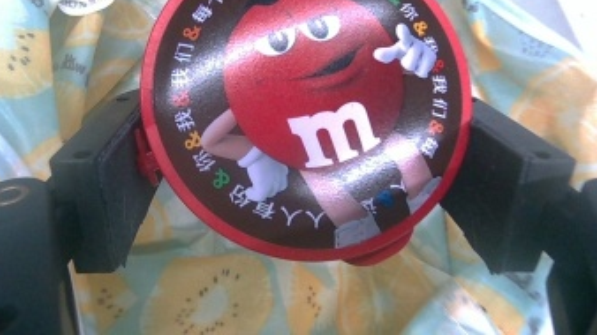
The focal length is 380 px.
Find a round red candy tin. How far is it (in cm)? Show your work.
Pixel: (304, 87)
Edge pixels: (144, 71), (466, 124)
Size in the image = √((466 - 144)² + (124 - 71)²) = 326 px
Actual size ≈ 6.1 cm
Distance from the camera = focal length × actual size / size in the image = 380 × 6.1 / 326 = 7.1 cm
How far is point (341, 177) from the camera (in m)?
0.068
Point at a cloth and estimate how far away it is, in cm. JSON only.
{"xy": [18, 43], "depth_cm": 11.2}
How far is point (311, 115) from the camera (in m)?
0.069
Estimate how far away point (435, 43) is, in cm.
7.4
